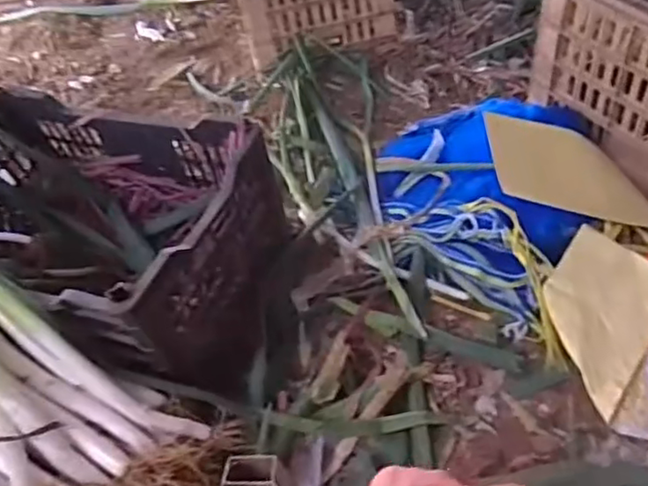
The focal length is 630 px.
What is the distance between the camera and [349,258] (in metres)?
1.025

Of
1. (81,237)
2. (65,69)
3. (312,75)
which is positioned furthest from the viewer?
(65,69)

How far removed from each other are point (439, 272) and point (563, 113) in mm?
378

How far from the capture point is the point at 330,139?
1200 mm

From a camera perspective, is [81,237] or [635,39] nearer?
[635,39]

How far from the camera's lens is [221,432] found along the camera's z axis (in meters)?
0.766

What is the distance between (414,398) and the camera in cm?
85.8

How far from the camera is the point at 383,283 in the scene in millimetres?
964

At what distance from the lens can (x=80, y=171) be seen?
41.93 inches

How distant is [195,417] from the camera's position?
76.9 centimetres

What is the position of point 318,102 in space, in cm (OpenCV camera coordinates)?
(-1.0, -29.0, 128.2)

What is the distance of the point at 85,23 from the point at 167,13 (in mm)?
215

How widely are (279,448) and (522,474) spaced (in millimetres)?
305

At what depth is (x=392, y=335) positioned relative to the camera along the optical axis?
0.931 meters

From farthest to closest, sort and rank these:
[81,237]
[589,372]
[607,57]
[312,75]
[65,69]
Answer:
[65,69] > [312,75] > [81,237] > [607,57] > [589,372]

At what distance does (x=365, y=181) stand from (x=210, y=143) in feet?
1.045

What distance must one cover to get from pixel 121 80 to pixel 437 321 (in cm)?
95.9

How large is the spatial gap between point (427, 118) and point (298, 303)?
47.8 centimetres

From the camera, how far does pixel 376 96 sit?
4.214 feet

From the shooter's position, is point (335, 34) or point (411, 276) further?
point (335, 34)

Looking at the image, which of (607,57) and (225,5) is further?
(225,5)

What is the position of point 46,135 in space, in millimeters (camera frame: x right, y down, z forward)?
(-442, -174, 1039)

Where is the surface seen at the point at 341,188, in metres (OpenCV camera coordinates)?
(0.032, -0.097, 1.117)
